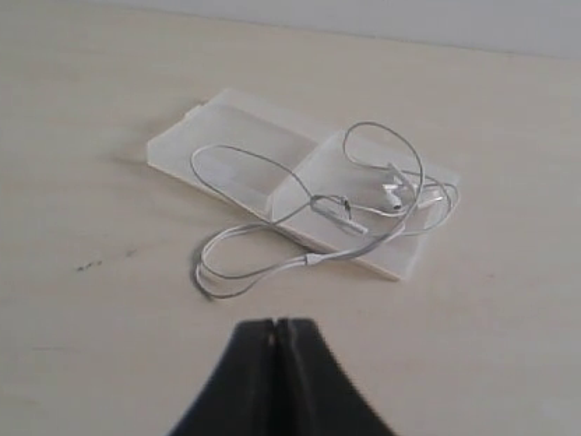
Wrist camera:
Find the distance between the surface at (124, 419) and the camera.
Around 30.2 centimeters.
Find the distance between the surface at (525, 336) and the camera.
Around 39.0 centimeters.
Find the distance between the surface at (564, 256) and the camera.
Around 45.5 centimeters.
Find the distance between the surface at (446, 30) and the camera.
Around 69.0 centimeters.
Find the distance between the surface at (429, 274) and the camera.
Around 41.6 centimeters.
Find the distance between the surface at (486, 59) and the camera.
Around 69.2 centimeters.
